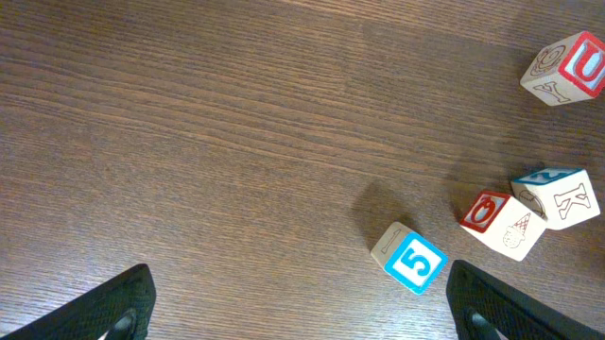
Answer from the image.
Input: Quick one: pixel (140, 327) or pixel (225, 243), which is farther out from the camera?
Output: pixel (225, 243)
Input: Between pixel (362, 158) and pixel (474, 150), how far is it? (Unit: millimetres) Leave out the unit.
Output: 80
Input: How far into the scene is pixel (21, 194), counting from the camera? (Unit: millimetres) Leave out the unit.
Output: 204
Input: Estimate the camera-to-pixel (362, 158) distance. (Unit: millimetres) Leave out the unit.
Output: 212
